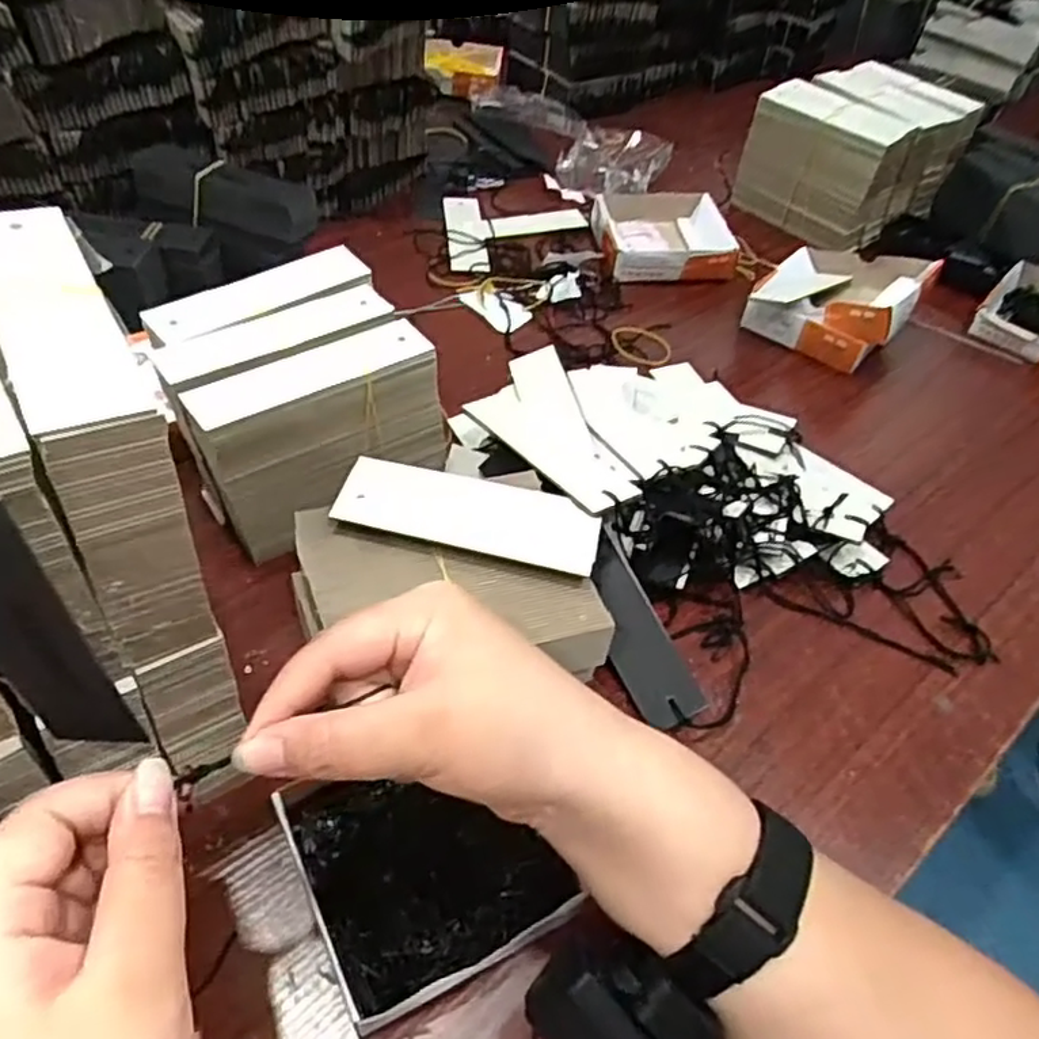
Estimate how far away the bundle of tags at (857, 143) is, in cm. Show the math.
Edge pixels: (757, 101), (947, 176)
Actual span ≈ 20.2 cm
Span in pixels = √((947 − 757)² + (176 − 101)²) = 204 px
Focal length ≈ 810 px
Distance from the camera = focal length × actual span / span in pixels = 810 × 20.2 / 204 = 80.2 cm
